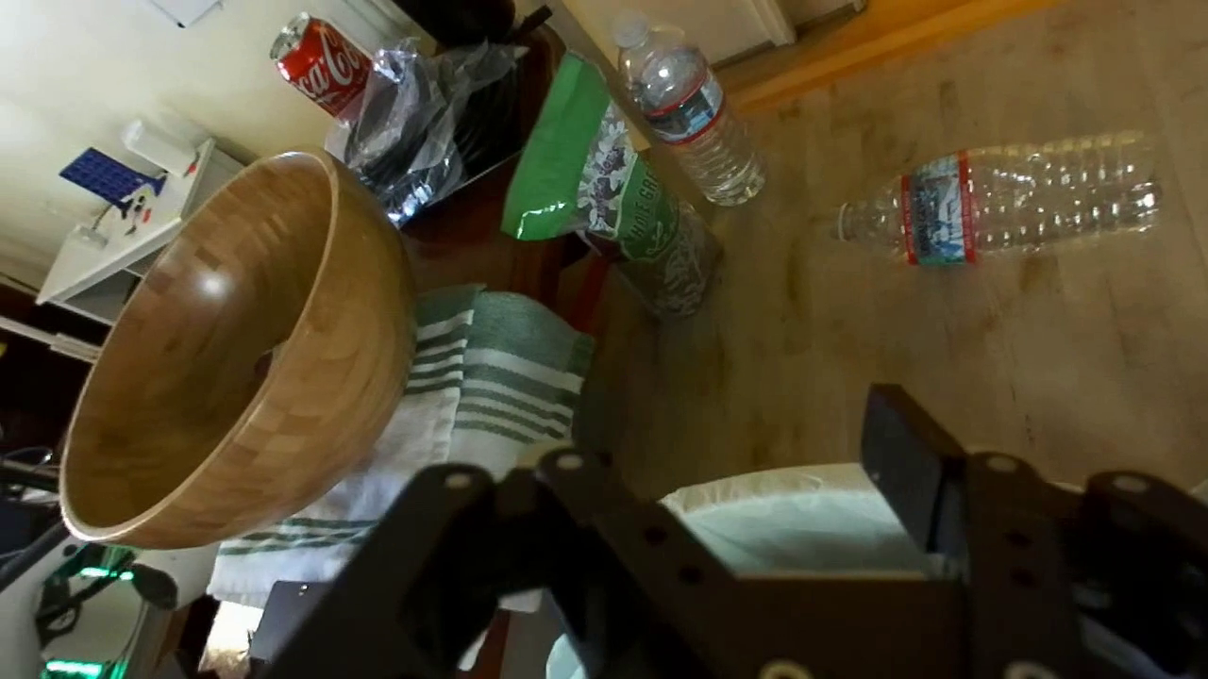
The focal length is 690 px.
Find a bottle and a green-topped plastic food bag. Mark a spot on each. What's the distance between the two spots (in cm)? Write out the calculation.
Bottle: at (673, 86), depth ≈ 50.4 cm
Green-topped plastic food bag: at (589, 190), depth ≈ 47.7 cm
Gap across the image ≈ 10.1 cm
Depth gap = 50.4 − 47.7 = 2.7 cm
Distance = √(gap across the image² + depth gap²) = √(10.1² + 2.7²) = 10.5 cm
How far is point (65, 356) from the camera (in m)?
2.806
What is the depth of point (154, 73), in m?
2.164
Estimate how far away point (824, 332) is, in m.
0.523
